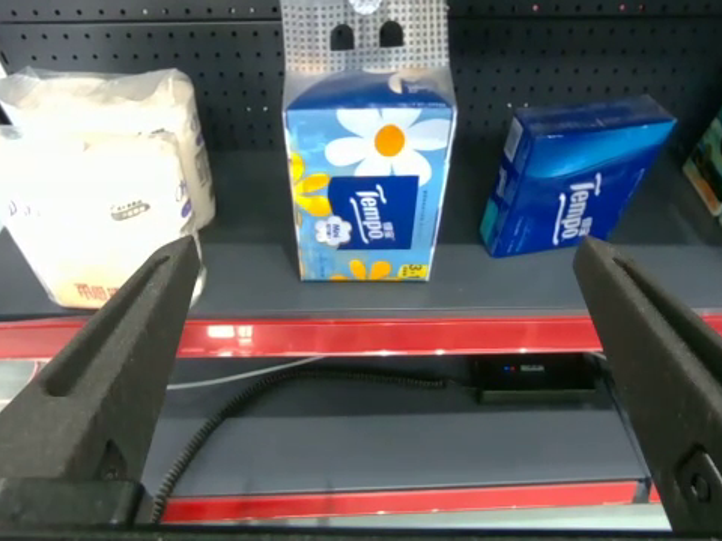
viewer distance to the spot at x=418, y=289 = 0.52 metres
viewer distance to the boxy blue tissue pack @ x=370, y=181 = 0.42 metres
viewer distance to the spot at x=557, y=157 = 0.46 metres
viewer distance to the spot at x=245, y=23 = 0.56 metres
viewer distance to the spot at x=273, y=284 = 0.52 metres
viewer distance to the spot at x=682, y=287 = 0.54 metres
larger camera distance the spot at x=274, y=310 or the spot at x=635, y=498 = the spot at x=635, y=498
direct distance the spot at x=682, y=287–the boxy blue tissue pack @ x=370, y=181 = 0.36 metres
